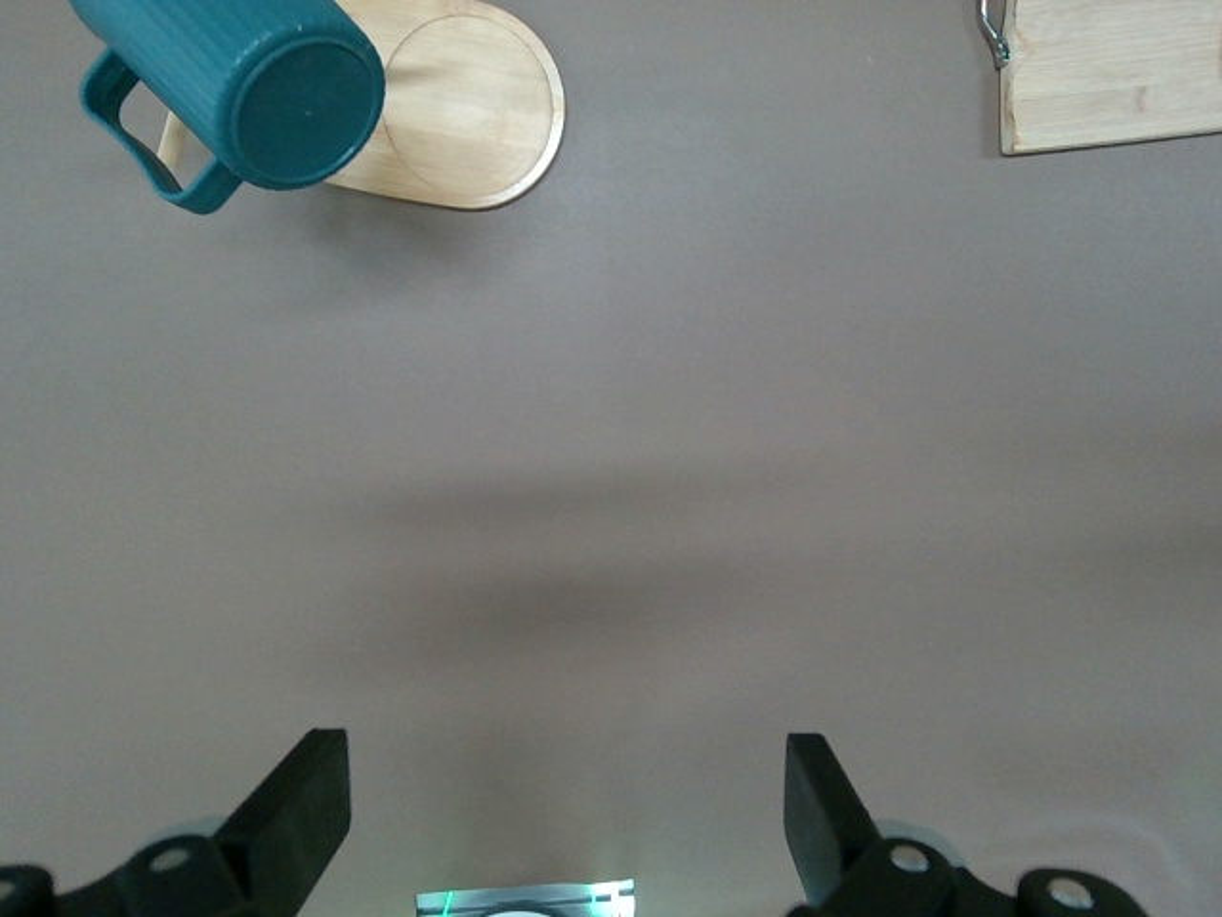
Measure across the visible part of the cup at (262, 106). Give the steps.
True size ≈ 12.9 cm
Opposite edges: (84, 106), (380, 106)
Size in pixels = 380 - 84 = 296 px
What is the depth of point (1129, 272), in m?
0.574
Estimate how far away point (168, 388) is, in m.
0.551
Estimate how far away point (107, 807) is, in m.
0.623
